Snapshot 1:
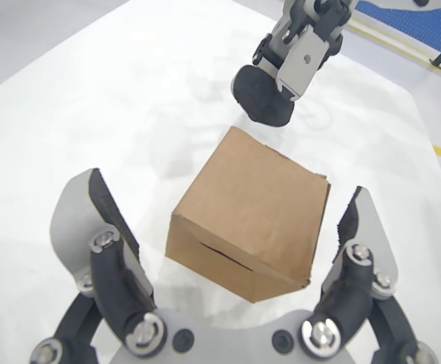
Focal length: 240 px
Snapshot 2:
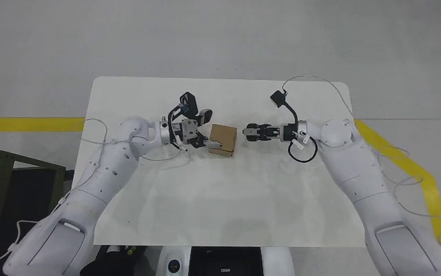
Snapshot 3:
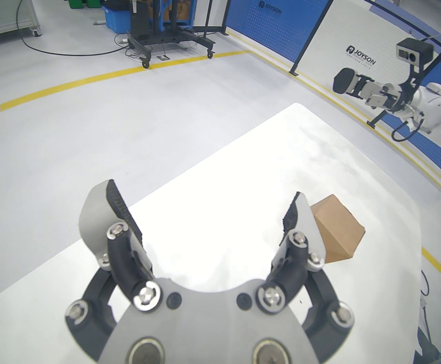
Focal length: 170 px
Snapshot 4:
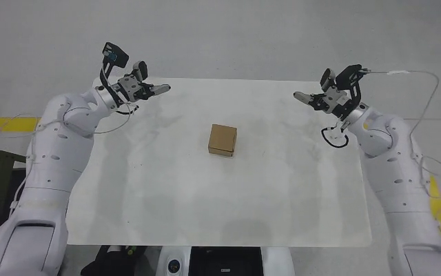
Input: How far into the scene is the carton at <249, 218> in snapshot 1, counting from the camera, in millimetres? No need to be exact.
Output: I'd say 129 millimetres.
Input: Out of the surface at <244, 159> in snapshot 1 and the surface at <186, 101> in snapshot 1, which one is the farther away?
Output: The surface at <186, 101> in snapshot 1 lies farther out.
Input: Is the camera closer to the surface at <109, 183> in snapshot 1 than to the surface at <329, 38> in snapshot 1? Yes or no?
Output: No.
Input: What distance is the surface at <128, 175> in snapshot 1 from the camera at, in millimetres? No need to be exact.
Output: The surface at <128, 175> in snapshot 1 sits about 214 millimetres away.
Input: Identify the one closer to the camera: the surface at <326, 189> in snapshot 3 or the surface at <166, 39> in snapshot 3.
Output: The closer one is the surface at <326, 189> in snapshot 3.
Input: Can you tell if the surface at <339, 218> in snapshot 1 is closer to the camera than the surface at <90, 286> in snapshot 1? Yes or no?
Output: No.
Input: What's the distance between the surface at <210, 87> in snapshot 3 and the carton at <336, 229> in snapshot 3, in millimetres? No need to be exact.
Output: About 1895 millimetres apart.
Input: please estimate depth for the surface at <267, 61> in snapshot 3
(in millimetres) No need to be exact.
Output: Looks like 2745 millimetres.
